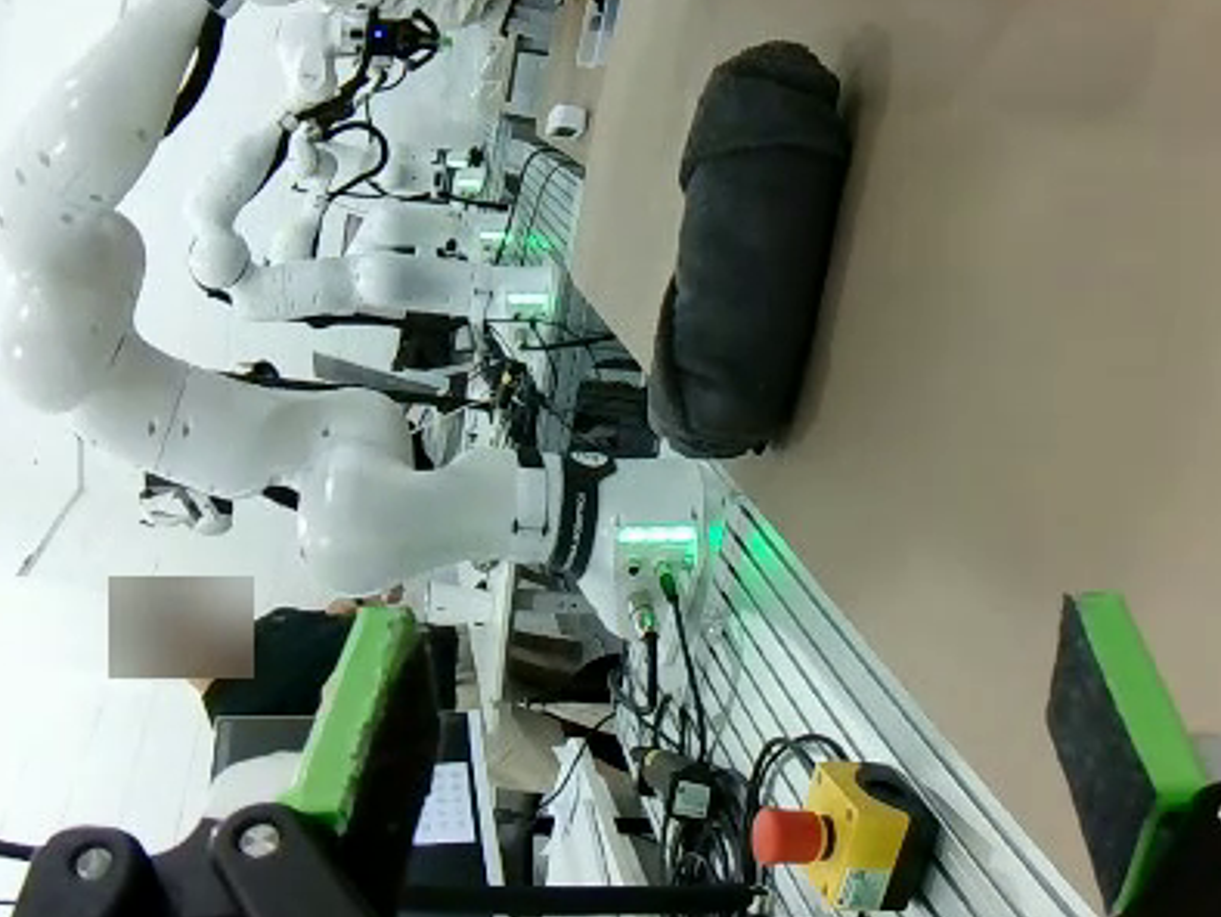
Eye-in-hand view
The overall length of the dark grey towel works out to 21.6 centimetres.
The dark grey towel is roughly 7.5 centimetres across.
